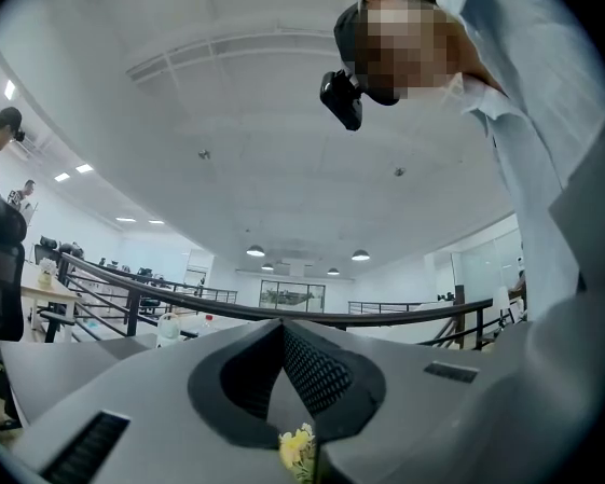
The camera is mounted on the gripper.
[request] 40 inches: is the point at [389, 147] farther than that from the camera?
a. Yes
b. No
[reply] a
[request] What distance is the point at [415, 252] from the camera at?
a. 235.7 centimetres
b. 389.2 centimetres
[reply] b
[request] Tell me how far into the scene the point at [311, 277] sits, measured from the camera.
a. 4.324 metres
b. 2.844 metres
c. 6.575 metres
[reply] c
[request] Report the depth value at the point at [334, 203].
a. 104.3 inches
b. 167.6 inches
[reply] b
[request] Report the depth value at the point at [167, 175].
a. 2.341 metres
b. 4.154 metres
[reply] a
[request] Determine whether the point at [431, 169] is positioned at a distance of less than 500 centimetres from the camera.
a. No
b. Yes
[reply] b
